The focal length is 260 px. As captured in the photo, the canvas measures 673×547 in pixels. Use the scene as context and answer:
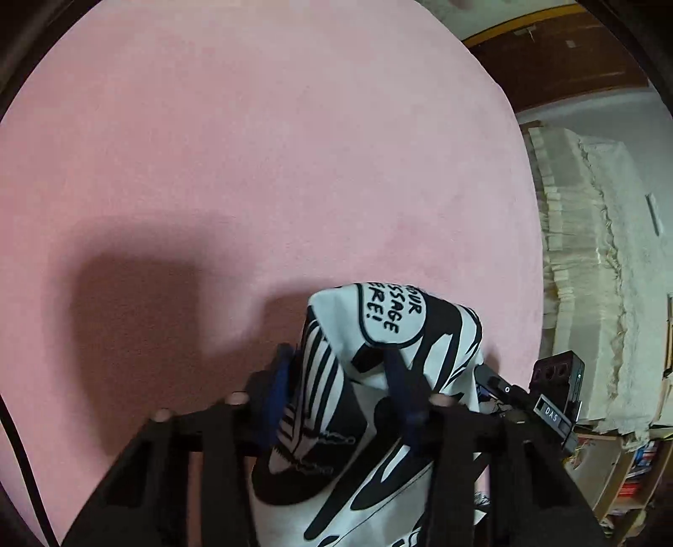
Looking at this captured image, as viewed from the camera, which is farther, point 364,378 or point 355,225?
point 355,225

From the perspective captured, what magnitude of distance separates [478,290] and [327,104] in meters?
0.317

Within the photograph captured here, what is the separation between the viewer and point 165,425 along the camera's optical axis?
6.5 centimetres

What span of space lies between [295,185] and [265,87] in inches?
4.24

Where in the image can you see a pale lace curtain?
[597,253]

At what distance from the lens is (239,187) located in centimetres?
17.0

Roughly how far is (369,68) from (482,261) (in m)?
0.325

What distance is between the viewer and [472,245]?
33.9cm

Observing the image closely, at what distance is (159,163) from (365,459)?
0.214 metres

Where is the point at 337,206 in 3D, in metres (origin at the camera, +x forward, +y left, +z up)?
(0.214, -0.002, 0.067)

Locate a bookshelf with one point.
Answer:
(631, 476)

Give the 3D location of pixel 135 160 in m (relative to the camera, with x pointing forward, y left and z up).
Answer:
(0.127, 0.141, 0.088)

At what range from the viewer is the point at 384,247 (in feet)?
0.790

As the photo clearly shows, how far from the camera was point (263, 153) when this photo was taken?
180mm

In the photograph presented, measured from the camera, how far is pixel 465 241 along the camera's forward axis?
328 millimetres

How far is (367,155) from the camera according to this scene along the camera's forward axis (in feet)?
0.782

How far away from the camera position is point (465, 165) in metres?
0.355

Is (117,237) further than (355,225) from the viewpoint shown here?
No

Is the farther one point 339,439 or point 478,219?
point 478,219
